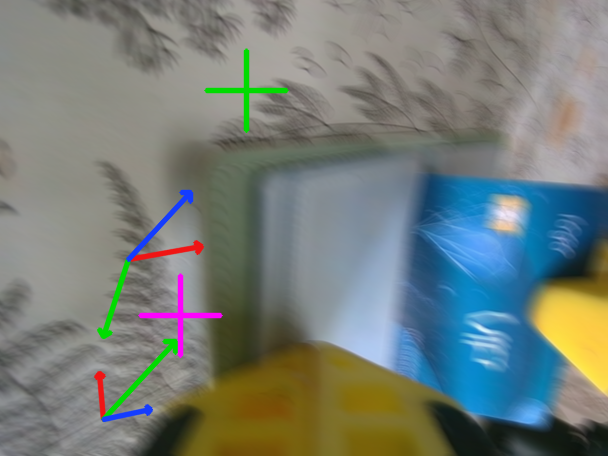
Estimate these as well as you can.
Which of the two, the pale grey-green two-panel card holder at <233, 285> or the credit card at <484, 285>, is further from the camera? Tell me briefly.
That would be the credit card.
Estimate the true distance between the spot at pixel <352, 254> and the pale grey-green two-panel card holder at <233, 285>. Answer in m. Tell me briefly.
0.035 meters
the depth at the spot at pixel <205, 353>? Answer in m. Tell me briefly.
Around 0.080 meters.
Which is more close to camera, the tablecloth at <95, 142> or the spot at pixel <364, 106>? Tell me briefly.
Pretty sure it's the tablecloth at <95, 142>.
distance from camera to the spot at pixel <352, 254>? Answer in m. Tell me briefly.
It's 0.097 meters away.
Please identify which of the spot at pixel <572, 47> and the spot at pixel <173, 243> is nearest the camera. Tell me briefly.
The spot at pixel <173, 243> is nearer.
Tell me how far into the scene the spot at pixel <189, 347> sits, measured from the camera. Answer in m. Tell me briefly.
Maybe 0.078 meters.
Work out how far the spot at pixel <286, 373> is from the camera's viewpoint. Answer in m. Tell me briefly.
I'd estimate 0.076 meters.
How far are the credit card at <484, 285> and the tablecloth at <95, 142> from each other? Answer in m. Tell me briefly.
Straight line: 0.112 meters.
